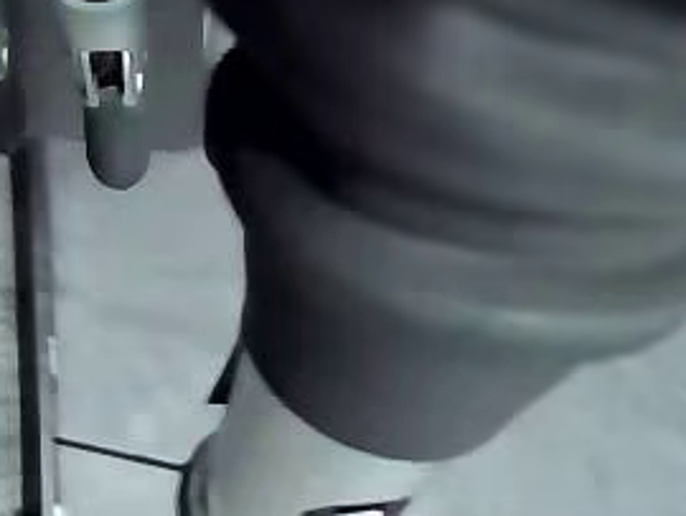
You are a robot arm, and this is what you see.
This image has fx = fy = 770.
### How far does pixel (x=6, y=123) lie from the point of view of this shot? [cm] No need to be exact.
14

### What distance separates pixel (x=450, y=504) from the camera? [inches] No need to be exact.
15

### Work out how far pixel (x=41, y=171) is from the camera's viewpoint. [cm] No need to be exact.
65

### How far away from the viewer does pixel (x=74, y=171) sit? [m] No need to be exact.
0.61

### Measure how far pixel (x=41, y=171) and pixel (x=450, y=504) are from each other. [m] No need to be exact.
0.46

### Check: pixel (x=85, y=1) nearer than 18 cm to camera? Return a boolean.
True

